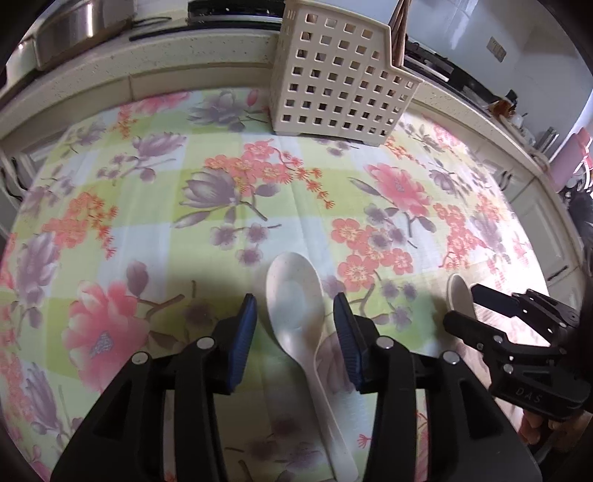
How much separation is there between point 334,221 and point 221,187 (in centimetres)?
9.5

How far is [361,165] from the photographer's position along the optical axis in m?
0.227

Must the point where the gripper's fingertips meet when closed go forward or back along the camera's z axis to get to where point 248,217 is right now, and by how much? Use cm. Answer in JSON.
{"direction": "forward", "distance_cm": 3.4}

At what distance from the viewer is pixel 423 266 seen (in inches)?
6.94

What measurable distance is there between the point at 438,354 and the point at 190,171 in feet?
0.836

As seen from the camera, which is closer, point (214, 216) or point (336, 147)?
point (214, 216)

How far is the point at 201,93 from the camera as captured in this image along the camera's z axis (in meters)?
0.242

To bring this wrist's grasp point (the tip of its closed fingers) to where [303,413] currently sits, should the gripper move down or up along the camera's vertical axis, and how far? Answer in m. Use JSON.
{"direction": "down", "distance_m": 0.062}

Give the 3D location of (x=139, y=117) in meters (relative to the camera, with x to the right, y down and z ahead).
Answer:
(-0.201, -0.163, 0.209)

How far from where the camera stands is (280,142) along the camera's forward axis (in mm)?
220

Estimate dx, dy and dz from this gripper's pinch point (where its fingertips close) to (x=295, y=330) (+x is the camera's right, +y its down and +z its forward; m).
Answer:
(0.000, 0.016, -0.002)

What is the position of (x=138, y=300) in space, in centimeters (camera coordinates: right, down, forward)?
(-10.0, 3.6, 11.7)

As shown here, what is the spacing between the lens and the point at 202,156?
0.620 ft

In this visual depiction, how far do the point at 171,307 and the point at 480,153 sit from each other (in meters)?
0.718

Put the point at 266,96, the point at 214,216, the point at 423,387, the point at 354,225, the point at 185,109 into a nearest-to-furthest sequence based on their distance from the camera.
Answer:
the point at 423,387, the point at 214,216, the point at 354,225, the point at 185,109, the point at 266,96

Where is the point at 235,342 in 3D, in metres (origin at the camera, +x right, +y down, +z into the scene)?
(-0.023, 0.038, 0.079)

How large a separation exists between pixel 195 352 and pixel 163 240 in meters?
0.101

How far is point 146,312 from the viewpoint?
0.115m

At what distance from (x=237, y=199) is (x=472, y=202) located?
0.322 metres

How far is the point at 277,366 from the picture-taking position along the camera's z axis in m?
0.117

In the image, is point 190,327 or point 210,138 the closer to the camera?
point 190,327

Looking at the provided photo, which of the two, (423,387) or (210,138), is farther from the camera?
(210,138)

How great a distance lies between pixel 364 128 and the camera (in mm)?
228

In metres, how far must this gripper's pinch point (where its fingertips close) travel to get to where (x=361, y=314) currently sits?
0.048

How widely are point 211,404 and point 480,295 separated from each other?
0.715 feet

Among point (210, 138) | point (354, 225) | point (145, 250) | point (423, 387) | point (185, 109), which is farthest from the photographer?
point (185, 109)

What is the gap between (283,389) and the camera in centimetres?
11.1
